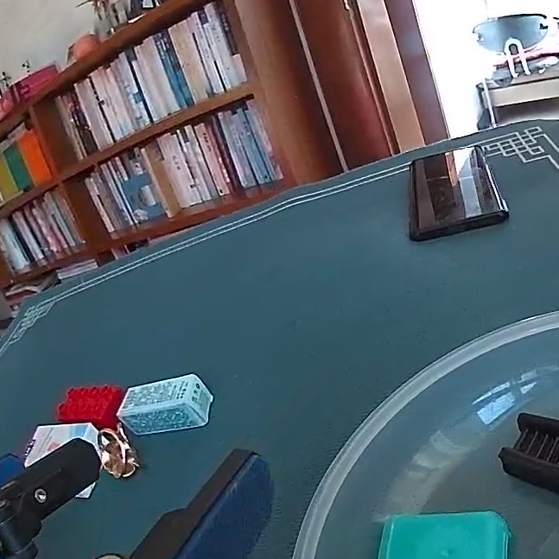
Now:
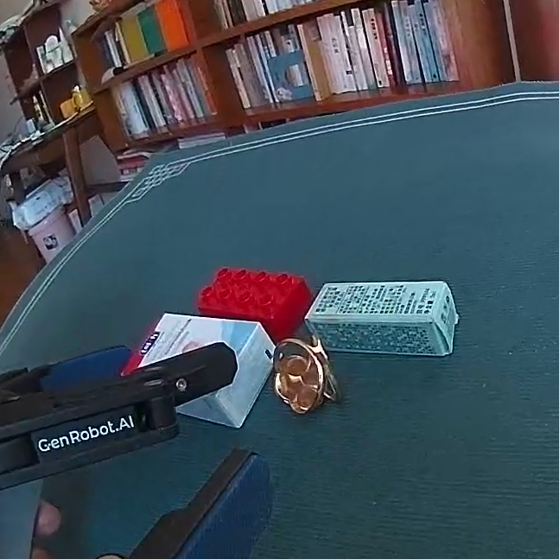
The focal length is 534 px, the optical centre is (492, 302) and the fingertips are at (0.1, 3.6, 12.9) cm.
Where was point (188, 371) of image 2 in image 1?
[44, 479]
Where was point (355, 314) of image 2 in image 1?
[144, 406]
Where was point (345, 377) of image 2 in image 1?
[146, 451]
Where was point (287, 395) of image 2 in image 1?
[109, 468]
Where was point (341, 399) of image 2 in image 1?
[144, 466]
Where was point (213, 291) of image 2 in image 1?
[66, 406]
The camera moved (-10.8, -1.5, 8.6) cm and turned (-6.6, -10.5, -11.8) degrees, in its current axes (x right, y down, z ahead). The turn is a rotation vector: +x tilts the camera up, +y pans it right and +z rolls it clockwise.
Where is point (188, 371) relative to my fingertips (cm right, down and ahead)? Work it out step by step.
Match in image 1: (44, 479)
Lens distortion: too large to triangulate
Estimated depth ≈ 18.1 cm
Right of the camera ≈ -11.7 cm
Down from the camera ≈ 2.7 cm
From the fingertips = (right, down, depth) - fingertips = (-11.7, 2.7, 18.1) - (0.1, 3.6, 12.9) = (-11.8, -0.9, 5.2) cm
Between the fingers? no
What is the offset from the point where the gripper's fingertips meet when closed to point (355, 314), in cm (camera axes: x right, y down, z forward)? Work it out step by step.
Match in image 1: (144, 406)
Lens distortion: too large to triangulate
Estimated depth ≈ 22.8 cm
Right of the camera ≈ -6.0 cm
Down from the camera ≈ 0.5 cm
From the fingertips = (right, down, depth) - fingertips = (-6.0, 0.5, 22.8) - (0.1, 3.6, 12.9) = (-6.1, -3.1, 9.9) cm
Between the fingers? no
